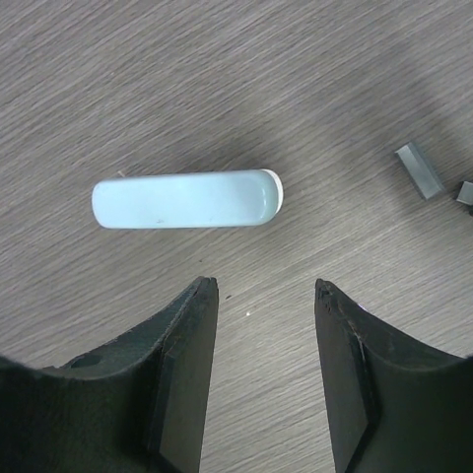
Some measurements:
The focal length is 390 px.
Q: Can you confirm the stapler at <188, 200> lies to the right of the end effector? Answer yes or no.
A: no
Q: Quick check: fingertips to the stapler at <188, 200>, along the approach axis, how far? Answer in inches.
A: around 2.4 inches
